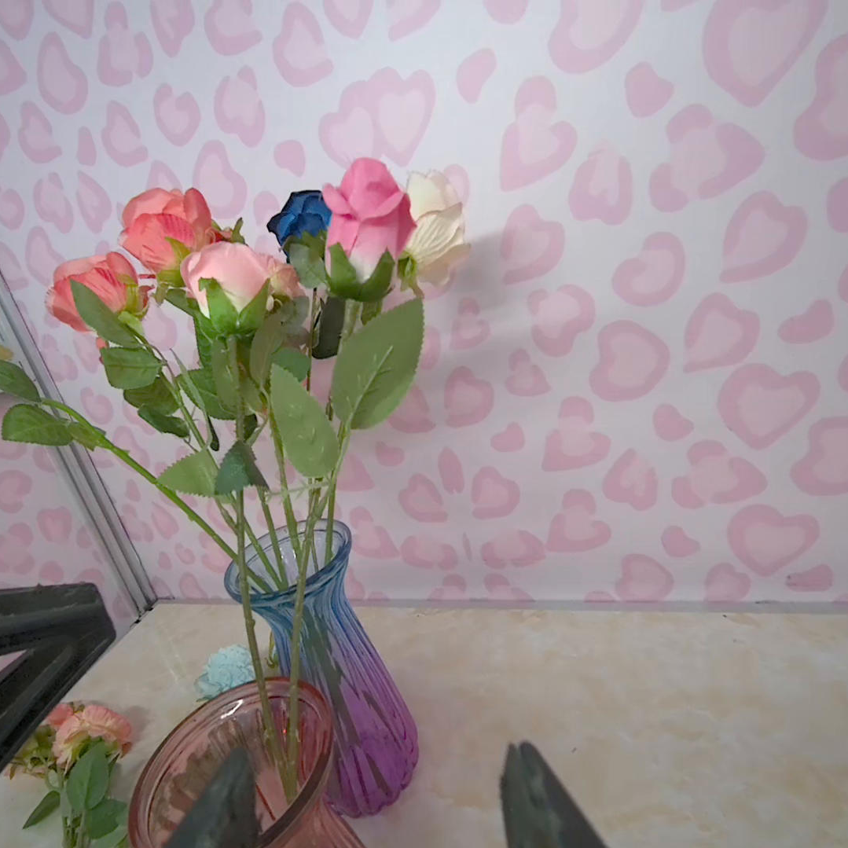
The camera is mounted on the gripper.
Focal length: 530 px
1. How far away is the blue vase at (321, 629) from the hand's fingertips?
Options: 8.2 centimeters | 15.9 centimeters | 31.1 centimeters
31.1 centimeters
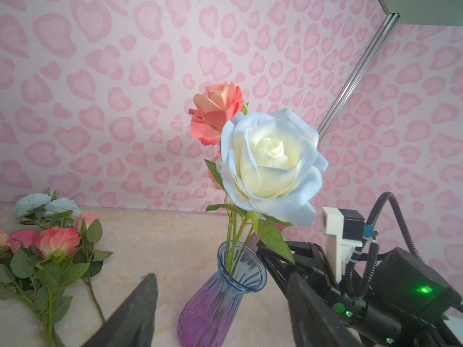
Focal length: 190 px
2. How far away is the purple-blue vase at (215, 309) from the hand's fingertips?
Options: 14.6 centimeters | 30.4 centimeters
30.4 centimeters
